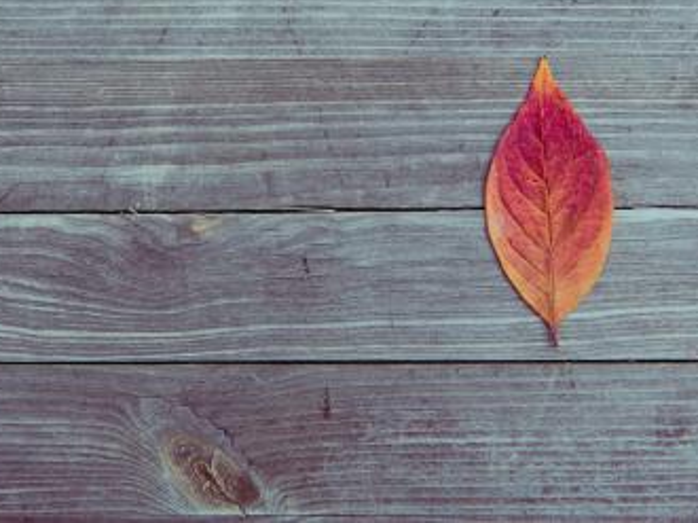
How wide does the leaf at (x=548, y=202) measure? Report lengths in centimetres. 3.3
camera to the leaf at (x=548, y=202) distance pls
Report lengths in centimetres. 36.5
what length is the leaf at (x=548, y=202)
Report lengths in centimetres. 7.5
